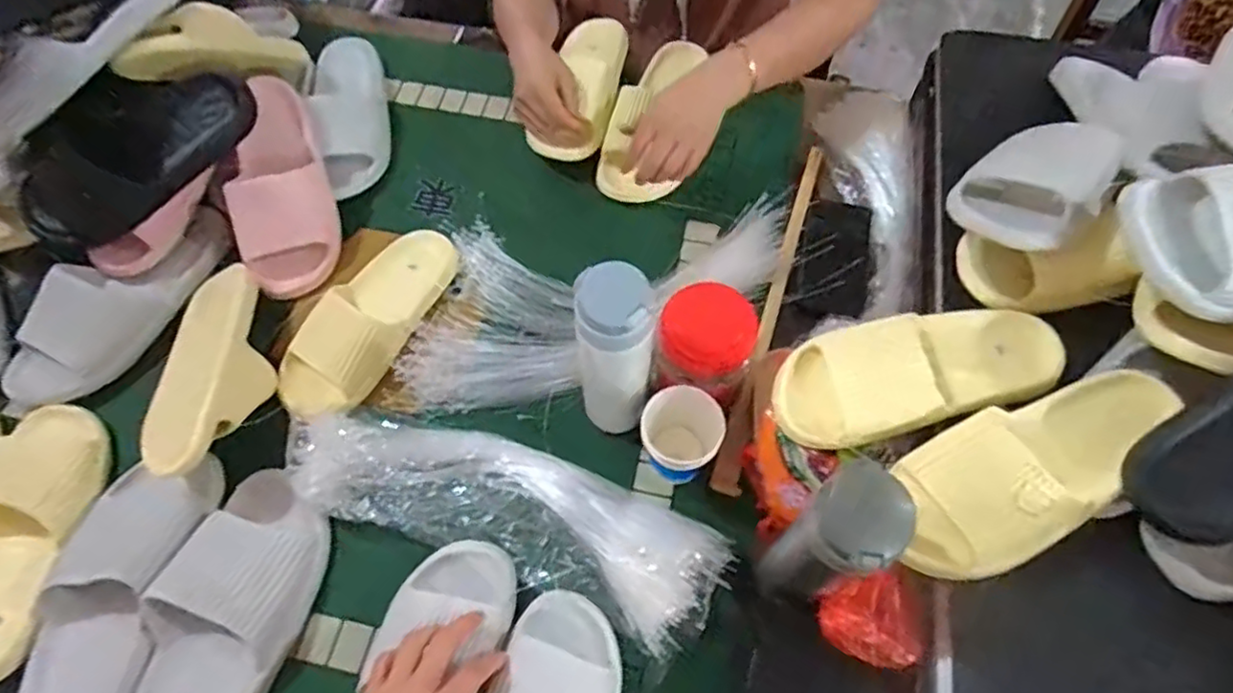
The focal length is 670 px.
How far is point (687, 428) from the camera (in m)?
0.595
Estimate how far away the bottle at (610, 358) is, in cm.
59.3
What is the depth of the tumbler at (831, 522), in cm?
50.3
